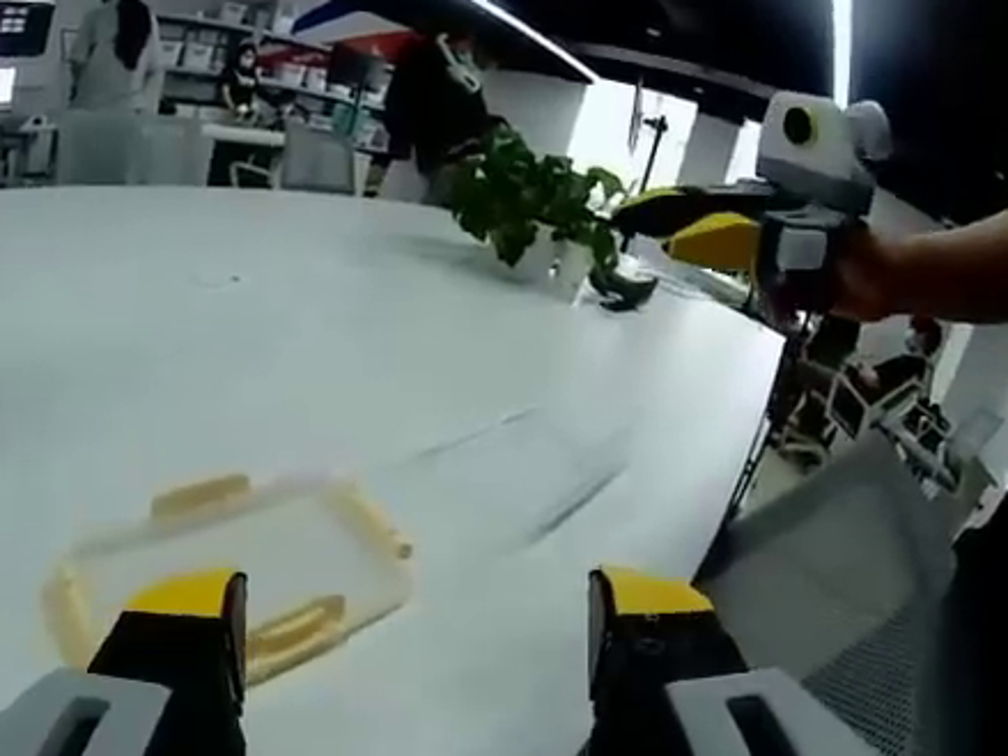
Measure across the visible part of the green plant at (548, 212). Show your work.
Actual size ≈ 32.9 cm
Opposite edges: (458, 172), (613, 242)
Size in pixels = √((613 - 458)² + (242 - 172)²) = 170 px
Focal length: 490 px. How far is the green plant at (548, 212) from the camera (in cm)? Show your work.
Depth = focal length × actual size / size in pixels = 490 × 32.9 / 170 = 94.8 cm
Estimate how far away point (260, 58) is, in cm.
449.6
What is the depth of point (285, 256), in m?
0.707
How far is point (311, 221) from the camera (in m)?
0.961
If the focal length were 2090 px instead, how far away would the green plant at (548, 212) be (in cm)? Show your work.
Depth = focal length × actual size / size in pixels = 2090 × 32.9 / 170 = 404.5 cm
